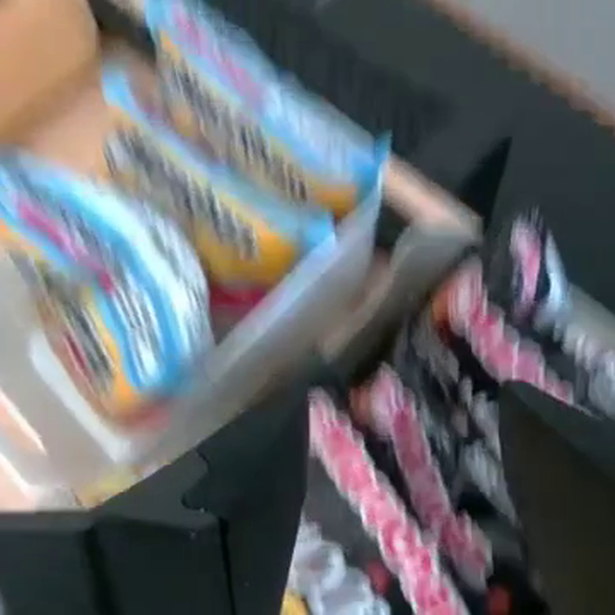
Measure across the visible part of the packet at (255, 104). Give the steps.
Real span ≈ 4.3 cm
Edge pixels: (220, 153), (279, 73)
Span in pixels = sqrt((279 - 220)^2 + (153 - 73)^2) = 99 px
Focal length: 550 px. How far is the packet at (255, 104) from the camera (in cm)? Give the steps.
Distance from the camera = focal length * real span / span in pixels = 550 * 4.3 / 99 = 23.9 cm
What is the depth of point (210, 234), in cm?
24.2
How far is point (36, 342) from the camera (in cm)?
31.4
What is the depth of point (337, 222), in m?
0.236
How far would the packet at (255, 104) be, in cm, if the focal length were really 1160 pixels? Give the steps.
Distance from the camera = focal length * real span / span in pixels = 1160 * 4.3 / 99 = 50.4 cm
